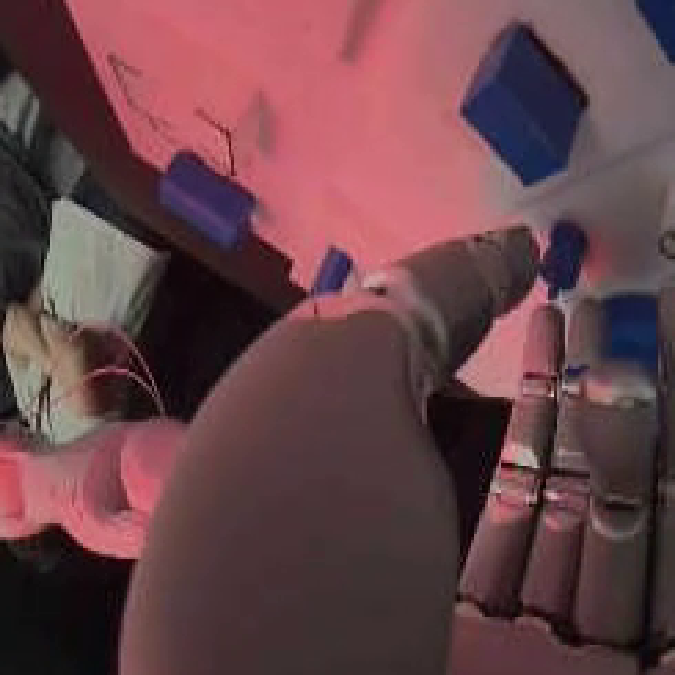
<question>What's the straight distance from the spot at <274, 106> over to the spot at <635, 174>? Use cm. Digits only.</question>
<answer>13.0</answer>
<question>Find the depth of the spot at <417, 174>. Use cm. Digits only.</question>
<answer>13.0</answer>
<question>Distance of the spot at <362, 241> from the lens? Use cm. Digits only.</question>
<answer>20.7</answer>
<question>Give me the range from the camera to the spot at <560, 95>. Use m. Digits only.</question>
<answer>0.061</answer>
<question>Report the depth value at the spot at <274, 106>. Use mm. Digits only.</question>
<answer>145</answer>
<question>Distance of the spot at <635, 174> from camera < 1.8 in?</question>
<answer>No</answer>
